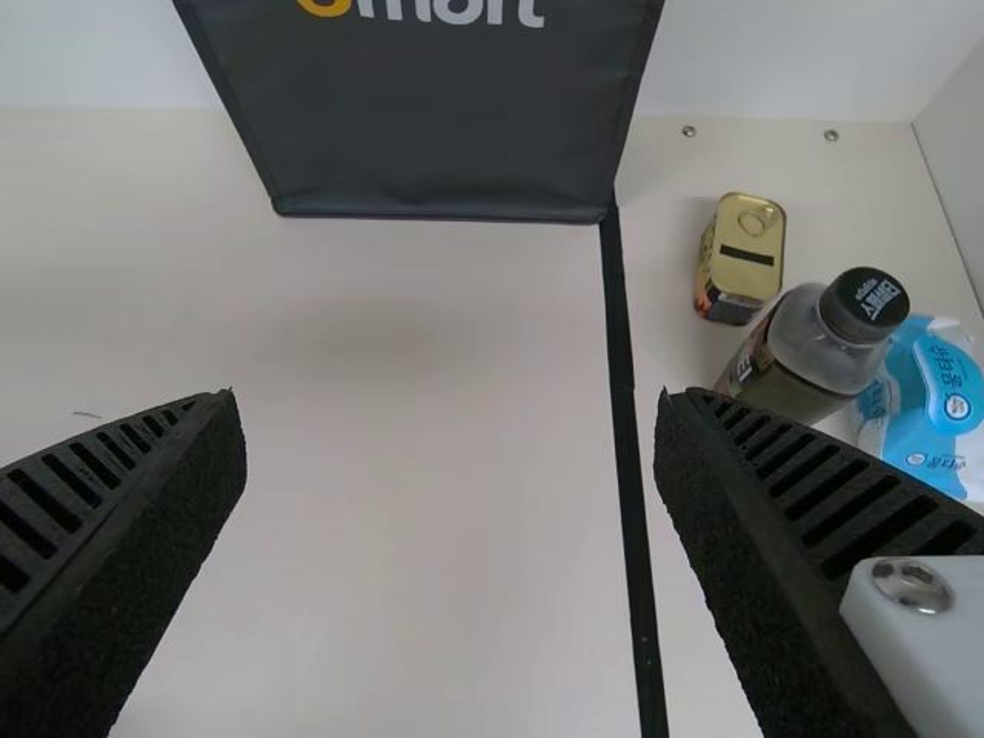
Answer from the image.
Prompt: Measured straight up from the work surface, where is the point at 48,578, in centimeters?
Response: 36.4 centimeters

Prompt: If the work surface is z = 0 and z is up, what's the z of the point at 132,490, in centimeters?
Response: 35.4 centimeters

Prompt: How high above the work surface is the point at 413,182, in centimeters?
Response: 4.2 centimeters

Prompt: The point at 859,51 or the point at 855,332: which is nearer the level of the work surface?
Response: The point at 859,51

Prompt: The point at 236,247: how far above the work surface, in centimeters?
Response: 0.0 centimeters

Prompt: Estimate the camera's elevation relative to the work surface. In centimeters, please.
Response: 43.6 centimeters

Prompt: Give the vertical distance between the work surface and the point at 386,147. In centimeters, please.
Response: 8.0 centimeters

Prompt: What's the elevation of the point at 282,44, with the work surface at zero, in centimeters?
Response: 16.7 centimeters

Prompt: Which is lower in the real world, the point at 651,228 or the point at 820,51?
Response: The point at 651,228

